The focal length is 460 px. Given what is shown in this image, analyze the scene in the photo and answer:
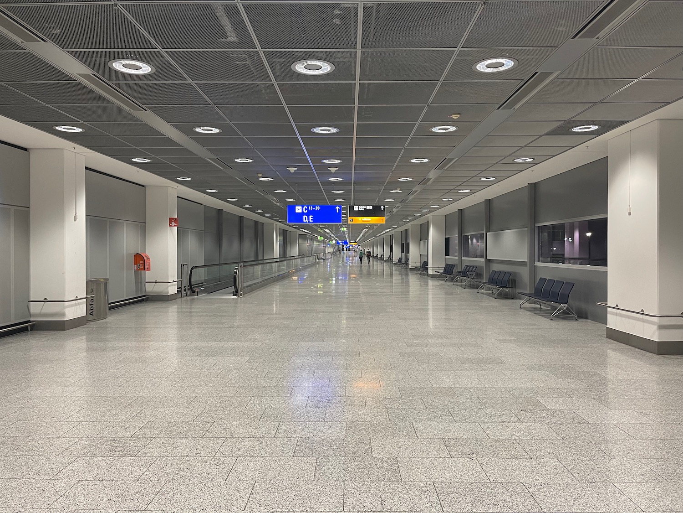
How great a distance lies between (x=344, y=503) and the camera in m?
3.13

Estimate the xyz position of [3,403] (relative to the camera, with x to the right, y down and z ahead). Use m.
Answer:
(-3.92, 1.70, 5.28)

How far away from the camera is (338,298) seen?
17078 mm

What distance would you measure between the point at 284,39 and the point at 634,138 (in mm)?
7162

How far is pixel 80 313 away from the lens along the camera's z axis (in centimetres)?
1095

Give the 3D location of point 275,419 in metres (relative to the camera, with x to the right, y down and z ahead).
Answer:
(-0.69, 1.70, 4.74)

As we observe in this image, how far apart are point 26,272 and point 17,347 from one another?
95.7 inches

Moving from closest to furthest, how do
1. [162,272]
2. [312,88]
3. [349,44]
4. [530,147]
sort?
[349,44] < [312,88] < [530,147] < [162,272]

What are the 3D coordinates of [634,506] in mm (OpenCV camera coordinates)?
(2007, 1706, 3111)

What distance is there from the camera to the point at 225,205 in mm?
23578

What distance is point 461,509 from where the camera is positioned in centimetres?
305

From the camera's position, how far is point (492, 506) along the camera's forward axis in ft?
10.1

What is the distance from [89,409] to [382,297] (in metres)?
13.3

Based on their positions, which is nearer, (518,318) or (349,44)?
(349,44)

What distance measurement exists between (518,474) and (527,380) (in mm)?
2946

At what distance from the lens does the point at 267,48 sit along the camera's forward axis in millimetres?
4918

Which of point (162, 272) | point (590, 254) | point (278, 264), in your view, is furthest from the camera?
point (278, 264)

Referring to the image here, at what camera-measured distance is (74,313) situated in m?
10.7

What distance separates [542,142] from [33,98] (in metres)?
9.04

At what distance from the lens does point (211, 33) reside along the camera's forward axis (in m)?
4.58

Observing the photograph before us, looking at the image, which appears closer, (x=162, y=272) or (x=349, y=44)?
(x=349, y=44)

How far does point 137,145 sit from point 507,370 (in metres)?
8.41

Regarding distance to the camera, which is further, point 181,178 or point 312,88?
point 181,178
